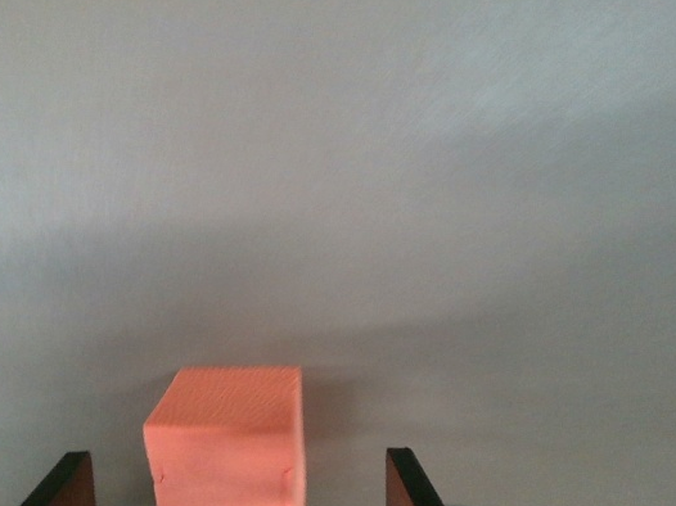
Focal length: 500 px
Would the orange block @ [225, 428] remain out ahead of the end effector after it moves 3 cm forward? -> no
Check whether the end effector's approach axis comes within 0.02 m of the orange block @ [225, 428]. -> yes
